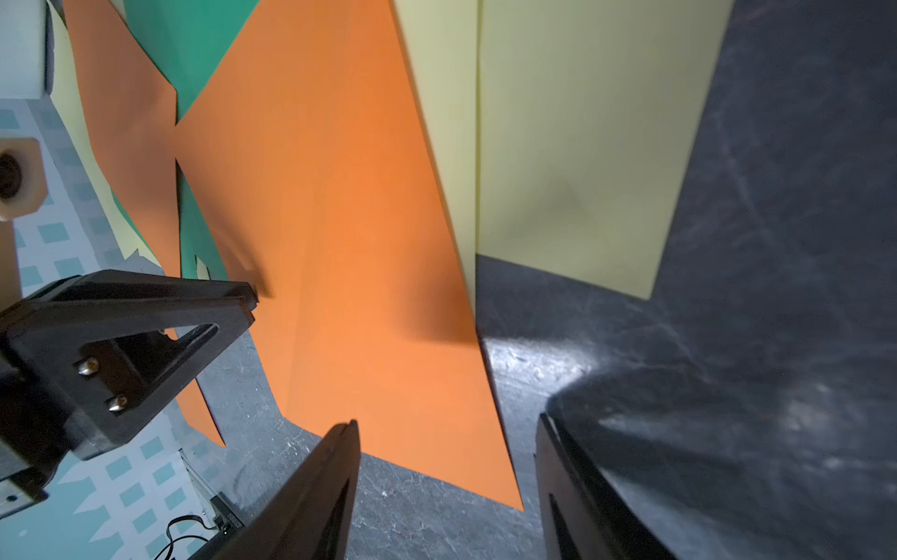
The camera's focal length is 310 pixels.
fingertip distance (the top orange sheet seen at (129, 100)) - 31cm
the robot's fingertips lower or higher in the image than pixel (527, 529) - higher
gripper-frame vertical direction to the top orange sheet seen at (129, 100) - up
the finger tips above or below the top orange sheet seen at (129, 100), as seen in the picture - below
